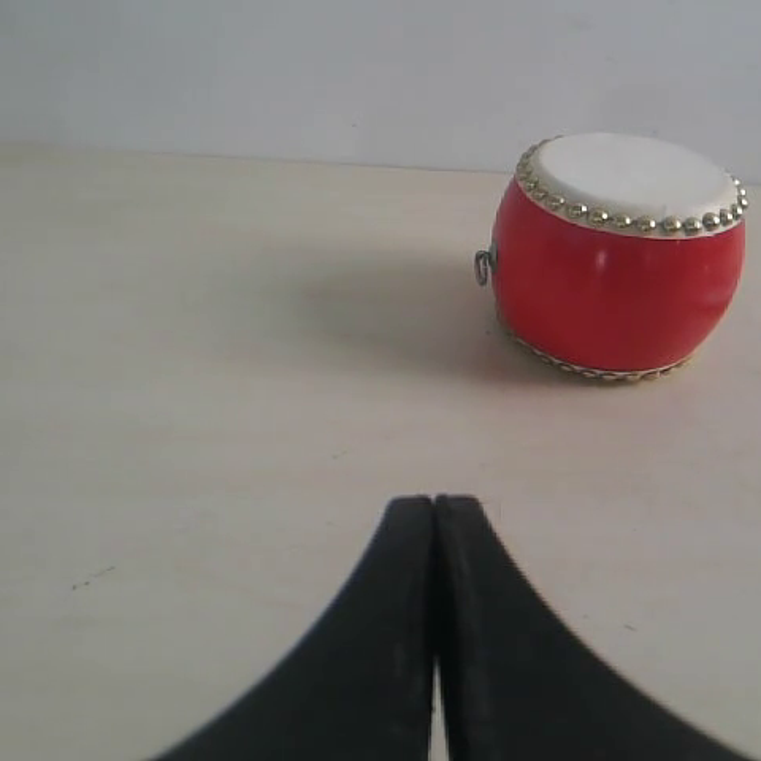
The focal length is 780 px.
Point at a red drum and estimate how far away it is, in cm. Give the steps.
Location: (619, 256)
Edges: (500, 205), (730, 303)
Apparent span = sqrt((730 - 500)^2 + (303 - 205)^2) = 250 px
Physical span ≈ 13.5 cm
Depth = focal length * physical span / apparent span = 780 * 13.5 / 250 = 42.1 cm
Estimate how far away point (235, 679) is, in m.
0.281
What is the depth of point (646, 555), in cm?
33.9
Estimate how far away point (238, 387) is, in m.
0.412
